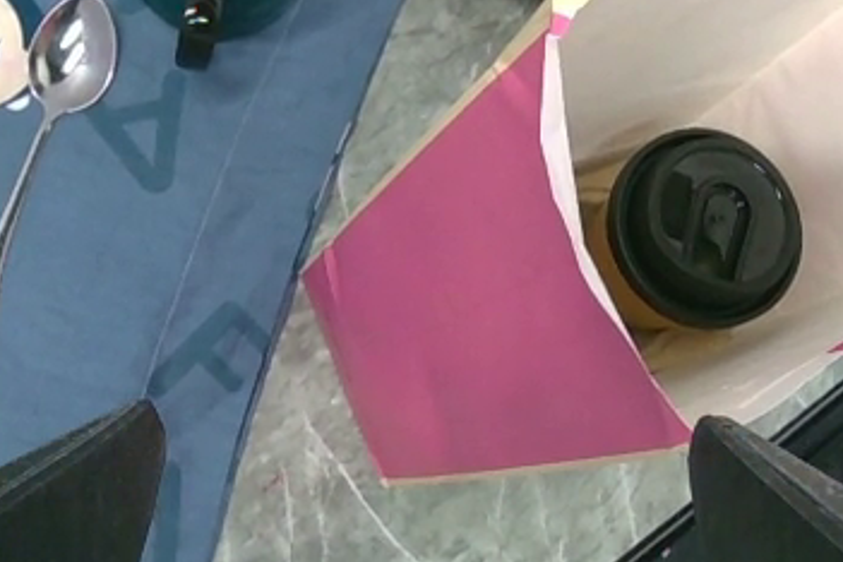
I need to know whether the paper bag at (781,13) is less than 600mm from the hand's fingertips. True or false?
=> True.
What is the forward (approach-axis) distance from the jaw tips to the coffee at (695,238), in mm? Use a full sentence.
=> The remaining forward travel before the fingers are even with the coffee at (695,238) is 196mm.
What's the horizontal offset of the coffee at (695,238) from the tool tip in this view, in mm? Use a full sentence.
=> The side-to-side move that centers the gripper on the coffee at (695,238) is 101mm to the right.
